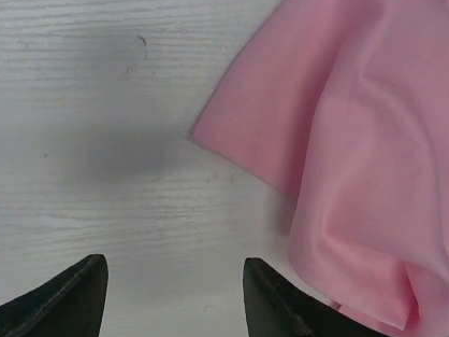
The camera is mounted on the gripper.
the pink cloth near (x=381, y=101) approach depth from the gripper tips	82 mm
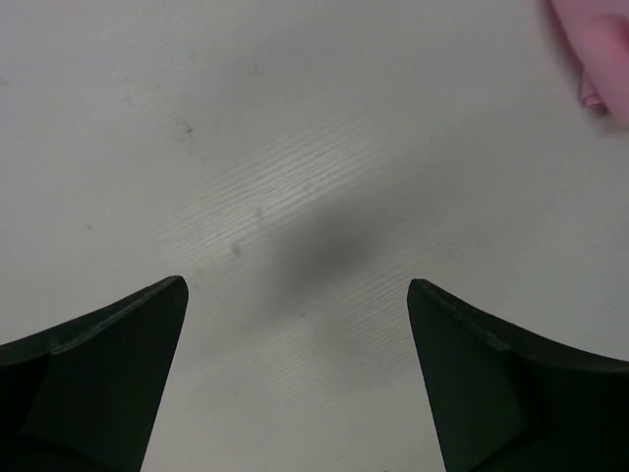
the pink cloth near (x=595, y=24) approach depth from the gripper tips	144 mm
